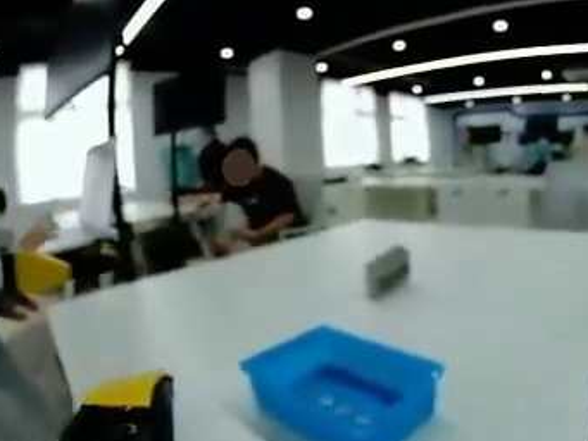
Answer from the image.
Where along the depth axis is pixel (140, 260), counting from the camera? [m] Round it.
2.75 meters

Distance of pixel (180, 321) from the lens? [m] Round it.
0.60 meters

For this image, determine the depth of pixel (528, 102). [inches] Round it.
166 inches

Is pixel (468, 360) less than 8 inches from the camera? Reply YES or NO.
NO

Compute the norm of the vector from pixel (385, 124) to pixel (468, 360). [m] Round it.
5.56 meters

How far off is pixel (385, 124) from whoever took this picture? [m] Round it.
5.53 meters

